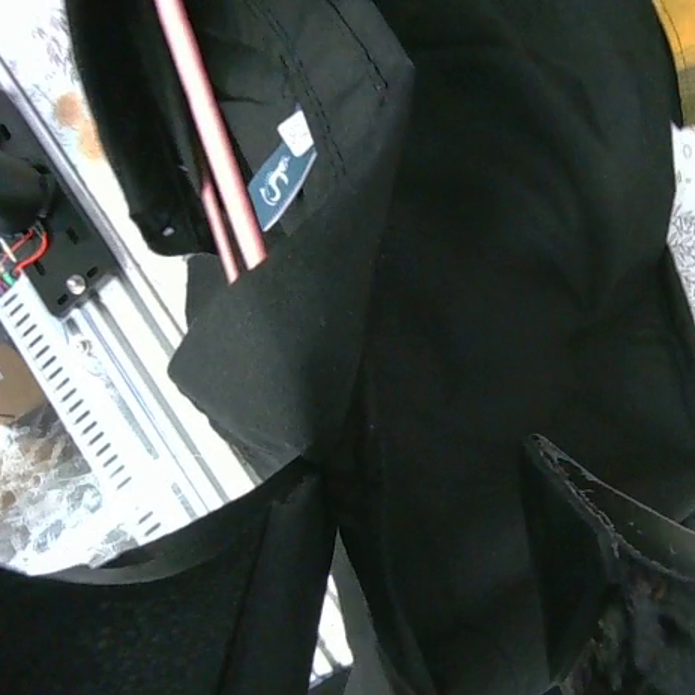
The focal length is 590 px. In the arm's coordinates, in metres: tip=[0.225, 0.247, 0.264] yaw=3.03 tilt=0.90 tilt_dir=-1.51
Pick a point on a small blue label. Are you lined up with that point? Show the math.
Small blue label: at (273, 186)
Where the gripper would land if lowered vertically: (516, 398)
Error right in the image: about -0.048 m
Error up in the image: about 0.070 m
Image right, in the arm's axes = (cos(yaw), sin(yaw)) = (cos(3.03), sin(3.03)) = (-0.994, 0.111)
Image up, in the arm's axes = (-sin(yaw), cos(yaw)) = (-0.111, -0.994)
Move = error right * image right + error up * image up = -0.048 * (-0.994, 0.111) + 0.070 * (-0.111, -0.994) = (0.040, -0.075) m
Goal = tip + move = (0.225, 0.247) + (0.040, -0.075) = (0.265, 0.172) m
Length of the move = sqrt(0.040^2 + (-0.075)^2) = 0.085 m
Lined up (within 0.02 m)? 0.085 >= 0.02, so no
